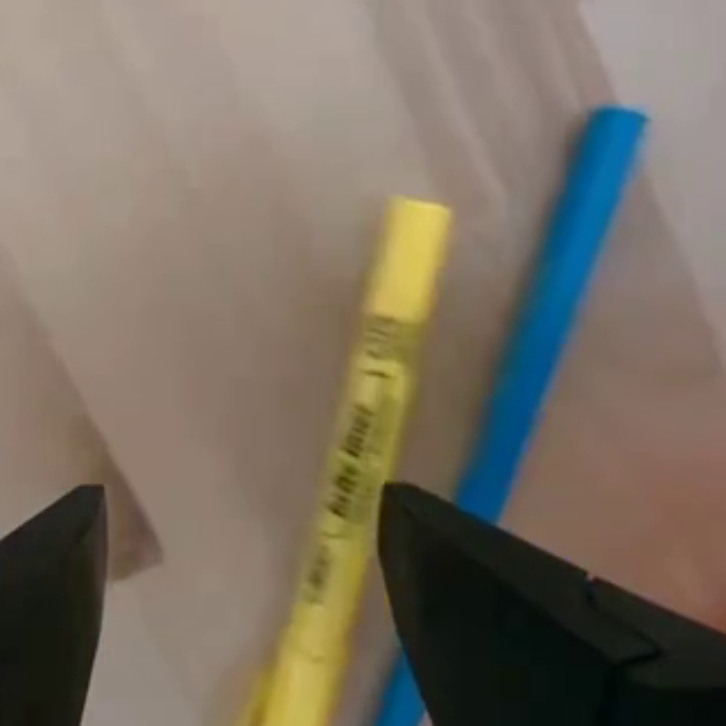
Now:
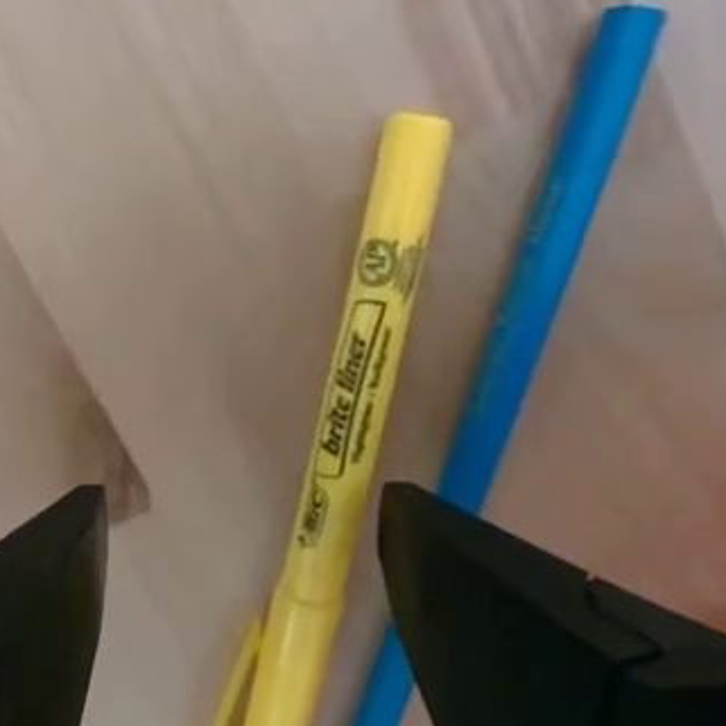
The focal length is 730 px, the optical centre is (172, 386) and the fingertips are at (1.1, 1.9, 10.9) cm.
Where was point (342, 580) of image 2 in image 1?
[346, 635]
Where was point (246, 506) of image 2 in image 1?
[253, 567]
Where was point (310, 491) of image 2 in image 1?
[317, 550]
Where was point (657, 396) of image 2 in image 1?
[645, 460]
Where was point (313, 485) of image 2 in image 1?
[319, 544]
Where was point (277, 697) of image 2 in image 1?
out of view
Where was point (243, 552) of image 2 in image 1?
[249, 611]
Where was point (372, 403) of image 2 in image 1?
[376, 469]
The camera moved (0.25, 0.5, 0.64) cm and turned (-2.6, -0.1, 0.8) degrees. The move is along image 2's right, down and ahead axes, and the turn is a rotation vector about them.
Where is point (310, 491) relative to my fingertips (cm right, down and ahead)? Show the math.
In image 1: (317, 550)
Lens distortion: small
With the camera's turn undone = (317, 550) rotated by (2.6, 0.1, -0.8) degrees = (319, 514)
Disparity in y = 514 - 491 = 23 px
Pixels from centre = 514 - 386 = 128 px
Depth = (focal length * move down - pixels from centre * move ahead) / disparity = (730 * 0.5 - 128 * 0.64) / 23 = (365 - 81.92) / 23 = 283.08 / 23 = 12.3 cm
Right of the camera = (x - centre x) * depth / focal length = (310 - 172) * 12.3 / 730 = 2.3 cm
Down from the camera = (y - centre y) * depth / focal length = (491 - 386) * 12.3 / 730 = 1.8 cm
From the fingertips = (right, down, depth) - fingertips = (2.3, 1.8, 12.3) - (1.1, 1.9, 10.9) = (1.2, -0.1, 1.4) cm
Between the fingers? maybe
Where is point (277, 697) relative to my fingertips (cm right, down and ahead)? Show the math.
In image 1: out of view, so can't triangulate
Depth by eye ~ 12.3 cm
Right of the camera = (x - centre x) * depth / focal length = (277 - 172) * 12.3 / 730 = 1.8 cm
Down from the camera = (y - centre y) * depth / focal length = (697 - 386) * 12.3 / 730 = 5.2 cm
From the fingertips = (right, down, depth) - fingertips = (1.8, 5.2, 12.3) - (1.1, 1.9, 10.9) = (0.7, 3.3, 1.4) cm
Between the fingers? no
